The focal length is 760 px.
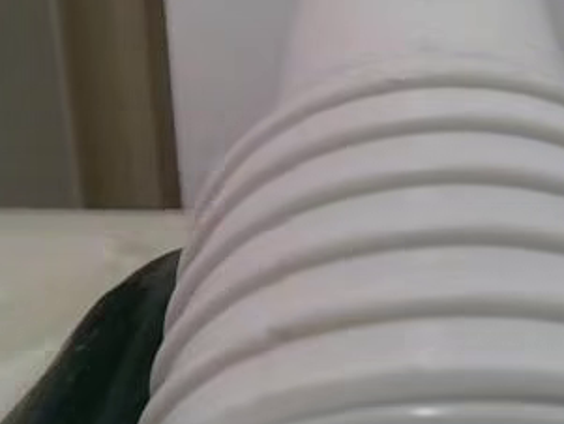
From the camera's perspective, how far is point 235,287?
2.28 inches

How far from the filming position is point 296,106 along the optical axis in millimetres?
62

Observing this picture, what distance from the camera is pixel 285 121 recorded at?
6.3 centimetres

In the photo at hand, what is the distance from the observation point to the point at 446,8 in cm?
6.9

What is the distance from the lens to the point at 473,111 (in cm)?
5.7

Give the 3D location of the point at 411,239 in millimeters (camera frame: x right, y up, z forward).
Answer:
(9, -2, 54)

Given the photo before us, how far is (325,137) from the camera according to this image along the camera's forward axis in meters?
0.059

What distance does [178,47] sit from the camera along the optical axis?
602mm

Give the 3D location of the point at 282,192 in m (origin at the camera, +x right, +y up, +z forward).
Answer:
(0.000, 0.002, 0.059)

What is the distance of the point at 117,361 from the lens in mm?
66

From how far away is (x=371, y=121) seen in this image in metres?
0.058
